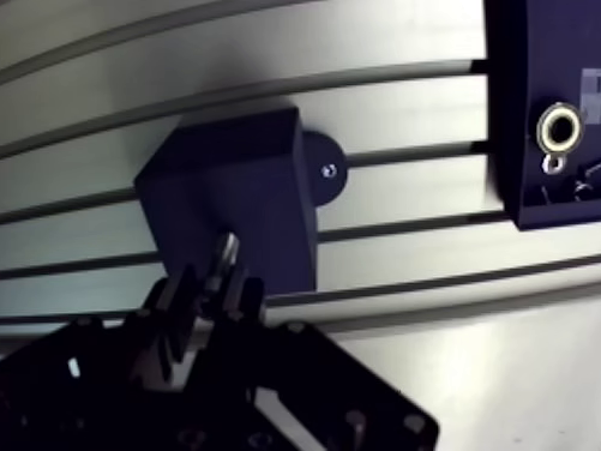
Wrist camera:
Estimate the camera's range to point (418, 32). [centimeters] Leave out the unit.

22.8

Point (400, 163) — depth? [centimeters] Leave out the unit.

26.9

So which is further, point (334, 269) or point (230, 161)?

point (334, 269)

